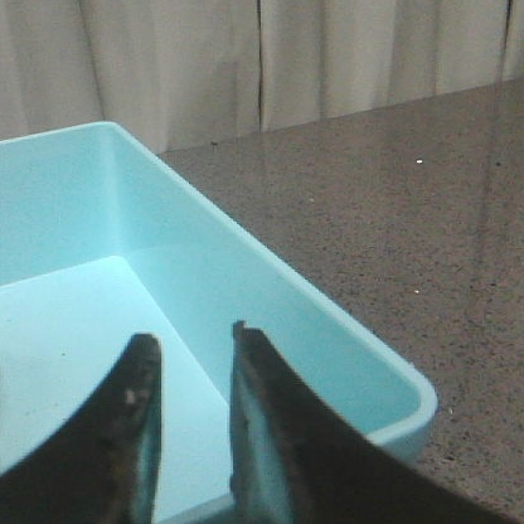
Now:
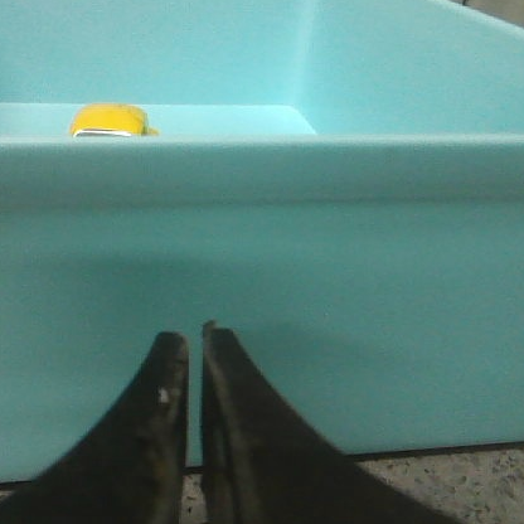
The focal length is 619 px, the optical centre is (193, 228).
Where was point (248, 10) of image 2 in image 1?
[50, 186]
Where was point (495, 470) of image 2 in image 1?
out of view
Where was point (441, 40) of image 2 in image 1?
[213, 234]
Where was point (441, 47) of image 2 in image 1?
[214, 240]
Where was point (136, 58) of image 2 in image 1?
out of view
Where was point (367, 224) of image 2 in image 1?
out of view
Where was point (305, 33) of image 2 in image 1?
[111, 192]
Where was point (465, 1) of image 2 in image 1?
[261, 93]
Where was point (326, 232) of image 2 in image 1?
out of view
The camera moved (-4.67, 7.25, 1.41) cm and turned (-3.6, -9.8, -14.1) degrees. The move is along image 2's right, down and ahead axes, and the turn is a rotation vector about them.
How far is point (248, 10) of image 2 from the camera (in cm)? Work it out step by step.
Match in image 1: (50, 186)
Lens distortion: small
Corrected for the turn = (50, 186) rotated by (3.6, 9.8, 14.1) degrees = (176, 128)
Shift in y = 128 − 10 = 118 px
Pixels from centre = 128 − 228 = -100 px
Depth = (focal length × move down − pixels from centre × move ahead) / shift = (619 × 7.25 − (-100) × 1.41) / 118 = (4487.75 − (-141)) / 118 = 4628.75 / 118 = 39.2 cm
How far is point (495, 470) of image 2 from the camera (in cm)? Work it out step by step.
Match in image 1: out of view, so can't triangulate
Estimated depth ≈ 18.0 cm
